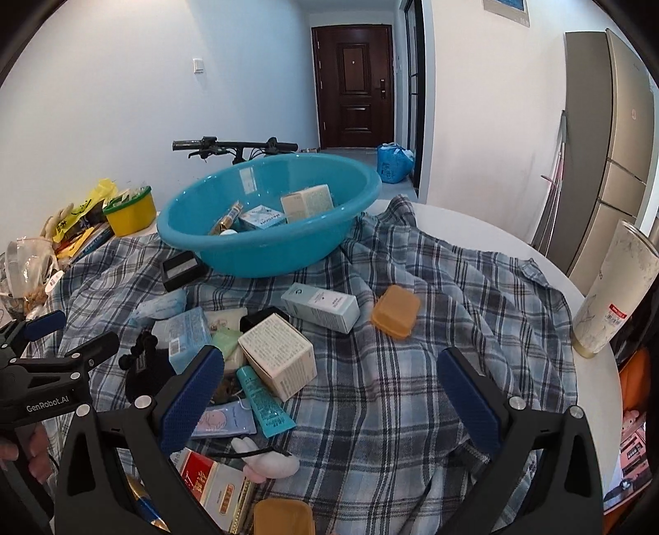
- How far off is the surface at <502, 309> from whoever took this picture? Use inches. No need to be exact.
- Approx. 10 inches.
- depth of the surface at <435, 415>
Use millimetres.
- Approx. 162 millimetres.
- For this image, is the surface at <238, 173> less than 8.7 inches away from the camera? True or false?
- False.
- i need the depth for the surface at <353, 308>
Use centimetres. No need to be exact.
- Approx. 24 centimetres.
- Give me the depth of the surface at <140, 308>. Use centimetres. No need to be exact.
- Approx. 26 centimetres.
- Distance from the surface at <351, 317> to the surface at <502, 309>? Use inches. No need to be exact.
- Approx. 7 inches.
